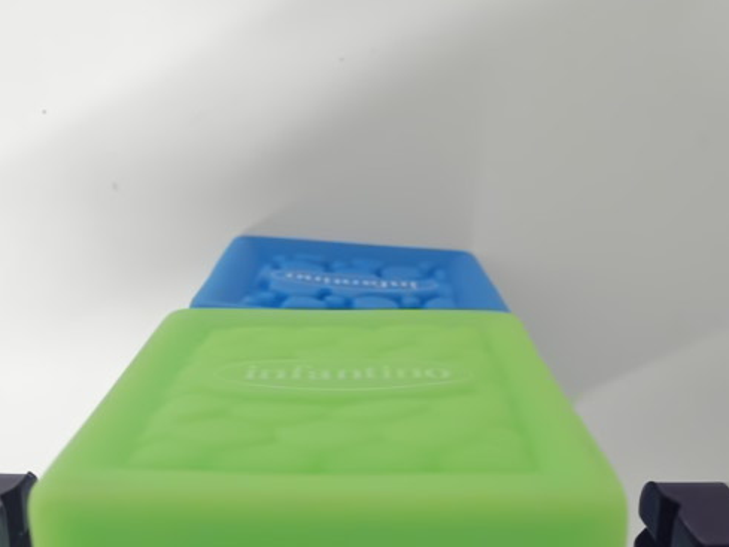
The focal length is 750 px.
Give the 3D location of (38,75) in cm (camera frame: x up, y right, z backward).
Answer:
(4.1, -6.7, -15.7)

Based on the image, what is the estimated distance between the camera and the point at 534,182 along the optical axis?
0.164 meters

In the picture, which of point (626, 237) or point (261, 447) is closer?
point (261, 447)

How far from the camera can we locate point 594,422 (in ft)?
0.586

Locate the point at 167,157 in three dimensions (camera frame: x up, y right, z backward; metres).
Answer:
(0.025, -0.042, -0.162)

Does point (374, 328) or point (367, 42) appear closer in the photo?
point (374, 328)

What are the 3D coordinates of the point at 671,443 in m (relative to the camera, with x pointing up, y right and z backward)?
(-0.041, 0.073, -0.181)

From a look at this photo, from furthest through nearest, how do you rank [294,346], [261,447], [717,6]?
1. [717,6]
2. [294,346]
3. [261,447]

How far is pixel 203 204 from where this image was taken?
0.539 ft

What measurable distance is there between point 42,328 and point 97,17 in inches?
2.72

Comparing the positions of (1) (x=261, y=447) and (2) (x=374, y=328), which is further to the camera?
(2) (x=374, y=328)

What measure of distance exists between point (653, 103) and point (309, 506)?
0.127 m

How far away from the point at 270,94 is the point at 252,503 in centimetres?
10.9

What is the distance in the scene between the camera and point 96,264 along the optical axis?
0.167 metres

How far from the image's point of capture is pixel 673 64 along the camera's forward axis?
0.520 feet

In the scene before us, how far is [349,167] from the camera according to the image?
163 mm

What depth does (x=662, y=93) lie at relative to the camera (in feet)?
0.525

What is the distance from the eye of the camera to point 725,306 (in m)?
0.172

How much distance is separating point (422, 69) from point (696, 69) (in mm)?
56

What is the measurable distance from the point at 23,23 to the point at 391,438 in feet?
0.411

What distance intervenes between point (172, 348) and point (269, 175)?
7.4 centimetres

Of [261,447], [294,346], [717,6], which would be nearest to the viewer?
[261,447]

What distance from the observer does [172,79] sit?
158 millimetres
